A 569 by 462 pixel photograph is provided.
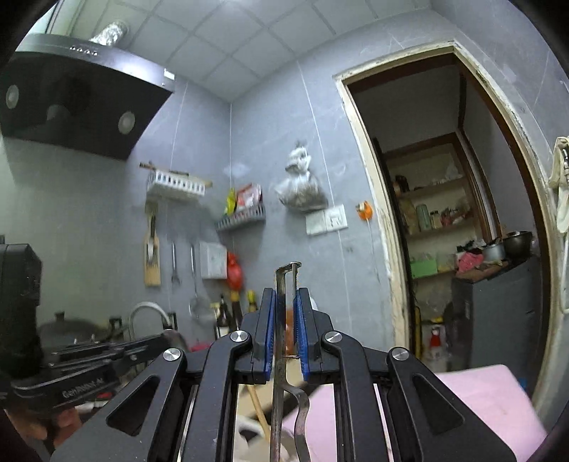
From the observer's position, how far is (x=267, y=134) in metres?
1.087

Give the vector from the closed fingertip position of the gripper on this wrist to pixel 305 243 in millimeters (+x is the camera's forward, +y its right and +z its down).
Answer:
(758, 95, -10)

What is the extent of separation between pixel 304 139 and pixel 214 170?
0.528 m

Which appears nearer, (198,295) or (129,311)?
(129,311)

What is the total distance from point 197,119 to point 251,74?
0.480m

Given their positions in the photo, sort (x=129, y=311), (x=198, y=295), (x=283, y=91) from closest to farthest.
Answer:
1. (x=129, y=311)
2. (x=198, y=295)
3. (x=283, y=91)

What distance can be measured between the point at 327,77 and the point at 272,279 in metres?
1.059

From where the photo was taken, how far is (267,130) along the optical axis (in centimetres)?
109.0

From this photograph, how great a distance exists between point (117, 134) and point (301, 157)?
2.443ft

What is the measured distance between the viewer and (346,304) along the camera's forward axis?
75.8cm

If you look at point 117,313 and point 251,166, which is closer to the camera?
point 117,313

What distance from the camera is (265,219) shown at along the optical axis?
1.033m

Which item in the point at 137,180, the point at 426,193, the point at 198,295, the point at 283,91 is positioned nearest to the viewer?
the point at 137,180

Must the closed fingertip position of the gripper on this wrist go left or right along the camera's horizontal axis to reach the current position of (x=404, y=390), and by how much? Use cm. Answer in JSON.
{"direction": "right", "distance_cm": 3.7}

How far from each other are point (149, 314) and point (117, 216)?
0.404m

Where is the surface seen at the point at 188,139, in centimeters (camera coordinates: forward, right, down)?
(102.3, -50.7, -52.9)

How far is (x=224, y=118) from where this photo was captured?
4.225ft

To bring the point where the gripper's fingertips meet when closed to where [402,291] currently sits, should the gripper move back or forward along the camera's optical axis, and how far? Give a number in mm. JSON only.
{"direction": "forward", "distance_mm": 538}

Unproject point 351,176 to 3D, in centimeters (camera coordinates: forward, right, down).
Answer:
(79.8, 27.0, -23.6)

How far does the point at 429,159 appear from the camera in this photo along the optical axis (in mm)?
1684

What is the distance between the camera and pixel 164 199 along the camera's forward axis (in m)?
0.866

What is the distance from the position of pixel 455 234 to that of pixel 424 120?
1.120 metres

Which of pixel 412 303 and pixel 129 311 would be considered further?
pixel 412 303

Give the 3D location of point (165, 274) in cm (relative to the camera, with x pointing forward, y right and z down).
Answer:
(80.5, -47.9, 15.1)

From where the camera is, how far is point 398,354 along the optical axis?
6.4cm

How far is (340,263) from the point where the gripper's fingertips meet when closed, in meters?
0.700

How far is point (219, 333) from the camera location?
32.16 inches
